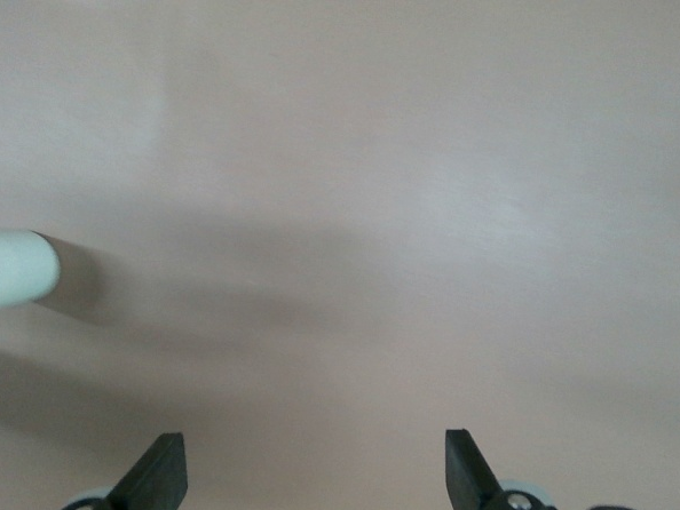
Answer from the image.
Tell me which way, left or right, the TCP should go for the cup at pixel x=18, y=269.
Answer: Left, I think.
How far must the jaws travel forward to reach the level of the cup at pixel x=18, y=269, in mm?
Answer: I'd say 268 mm.
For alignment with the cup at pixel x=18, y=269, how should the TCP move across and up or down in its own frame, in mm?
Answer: Move the gripper 303 mm left and 36 mm up.
